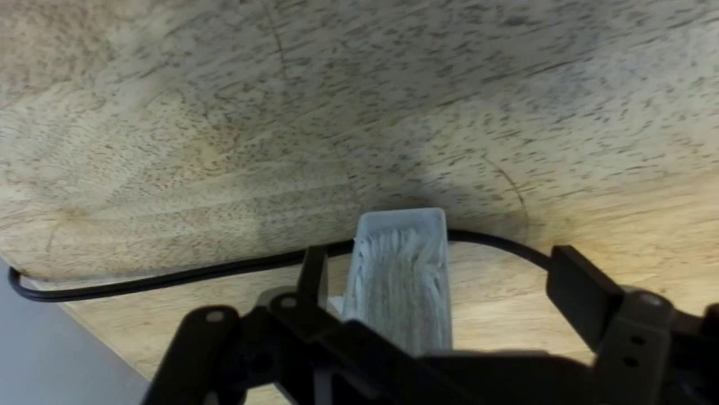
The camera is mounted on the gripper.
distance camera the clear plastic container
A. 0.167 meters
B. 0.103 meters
A
